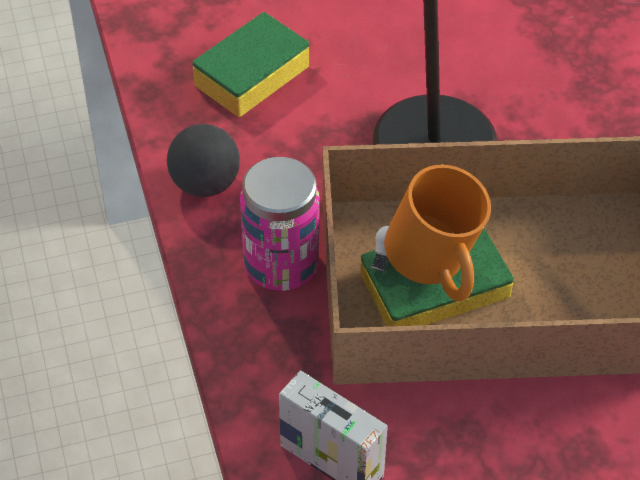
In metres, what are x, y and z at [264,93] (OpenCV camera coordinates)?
(-0.054, -0.142, 1.441)

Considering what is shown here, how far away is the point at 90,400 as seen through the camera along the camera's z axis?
1.942 m

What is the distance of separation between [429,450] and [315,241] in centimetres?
20.5

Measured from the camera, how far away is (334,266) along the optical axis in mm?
1228

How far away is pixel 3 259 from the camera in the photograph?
208.6 centimetres

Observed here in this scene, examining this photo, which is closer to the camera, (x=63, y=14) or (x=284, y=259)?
(x=284, y=259)

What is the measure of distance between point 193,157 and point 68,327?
0.753 meters

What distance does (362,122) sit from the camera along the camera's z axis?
4.694 ft

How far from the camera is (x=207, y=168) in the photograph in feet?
4.342

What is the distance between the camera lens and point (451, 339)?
1.201 metres

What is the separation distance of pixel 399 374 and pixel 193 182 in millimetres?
259

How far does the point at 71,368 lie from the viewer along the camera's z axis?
1.973 meters

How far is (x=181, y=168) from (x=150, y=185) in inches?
2.50

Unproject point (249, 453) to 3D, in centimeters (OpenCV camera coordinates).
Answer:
(-5.7, 17.3, 120.4)

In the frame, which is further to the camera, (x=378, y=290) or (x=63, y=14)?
(x=63, y=14)

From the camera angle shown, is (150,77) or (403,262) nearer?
(403,262)

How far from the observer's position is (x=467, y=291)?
46.98 inches
